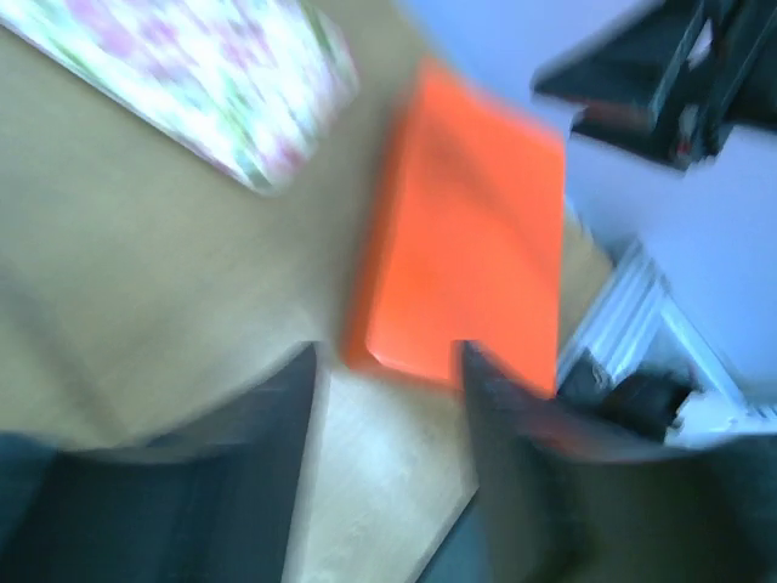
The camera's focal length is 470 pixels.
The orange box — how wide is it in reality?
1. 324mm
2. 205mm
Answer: 2
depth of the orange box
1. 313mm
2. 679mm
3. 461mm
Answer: 3
